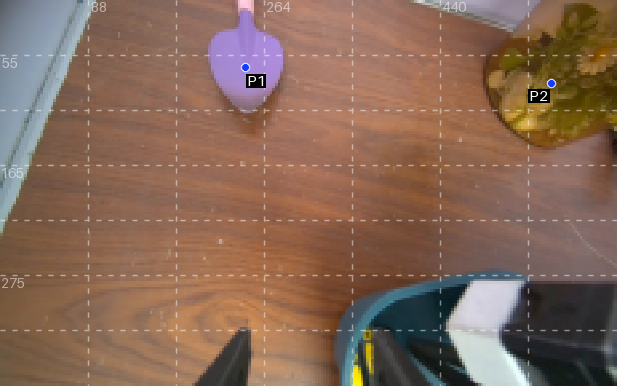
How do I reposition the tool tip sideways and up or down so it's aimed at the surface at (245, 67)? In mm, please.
Left 63 mm, up 108 mm
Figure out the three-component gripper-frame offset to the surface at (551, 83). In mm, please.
Right 242 mm, up 96 mm, forward 185 mm
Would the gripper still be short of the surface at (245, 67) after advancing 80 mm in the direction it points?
Yes
